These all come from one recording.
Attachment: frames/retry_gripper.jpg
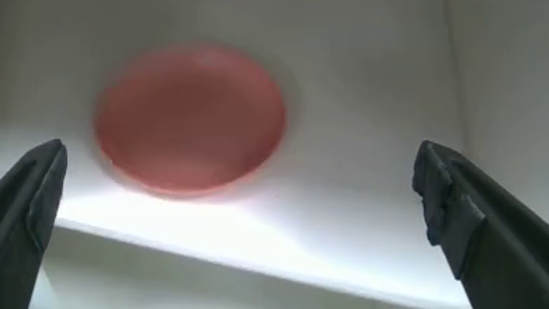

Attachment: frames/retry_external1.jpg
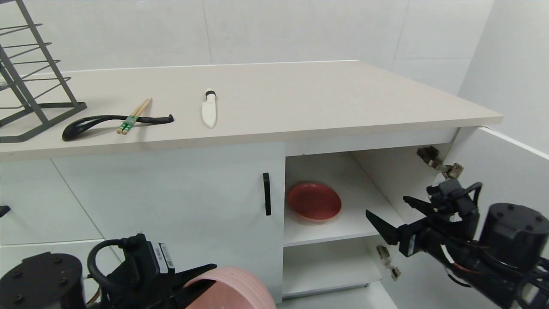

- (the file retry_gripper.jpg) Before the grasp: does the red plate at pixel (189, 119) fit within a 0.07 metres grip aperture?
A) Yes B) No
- B)
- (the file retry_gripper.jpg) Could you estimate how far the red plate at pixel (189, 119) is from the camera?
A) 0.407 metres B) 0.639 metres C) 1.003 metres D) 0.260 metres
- A)
